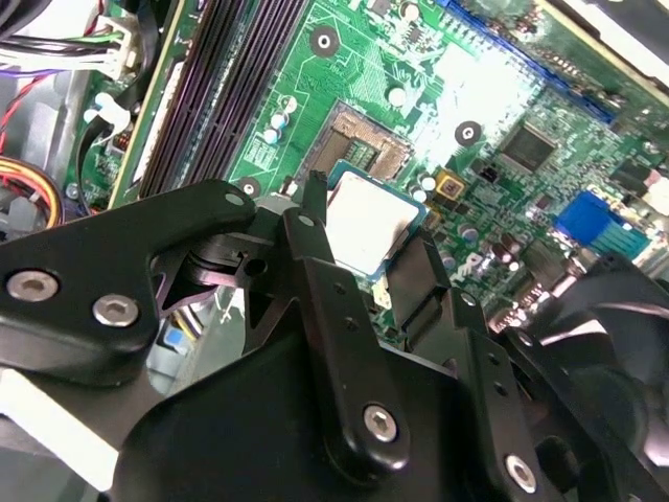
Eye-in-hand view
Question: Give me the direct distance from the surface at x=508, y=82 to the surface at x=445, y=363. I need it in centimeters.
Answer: Roughly 13.4 cm.

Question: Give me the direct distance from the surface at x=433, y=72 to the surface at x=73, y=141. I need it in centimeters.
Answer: Roughly 17.1 cm.

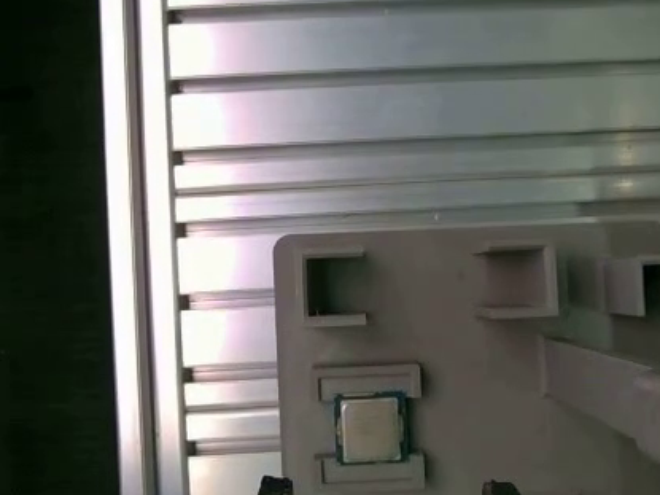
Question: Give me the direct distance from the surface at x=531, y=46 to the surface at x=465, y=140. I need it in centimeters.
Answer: Roughly 6.7 cm.

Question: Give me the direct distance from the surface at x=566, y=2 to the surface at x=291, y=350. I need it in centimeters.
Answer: Roughly 25.1 cm.

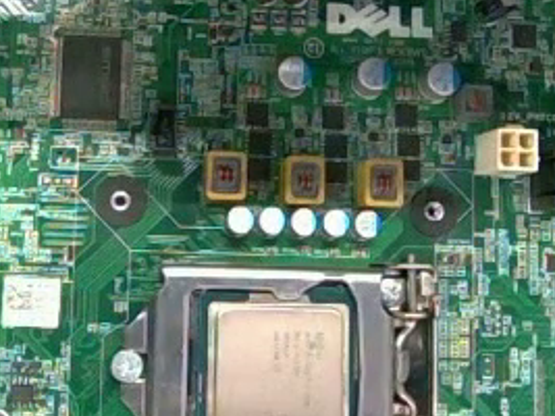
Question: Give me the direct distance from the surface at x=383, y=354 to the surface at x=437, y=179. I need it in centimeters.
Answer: Roughly 4.4 cm.

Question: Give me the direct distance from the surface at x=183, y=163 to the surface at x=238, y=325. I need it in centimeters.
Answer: Roughly 4.0 cm.

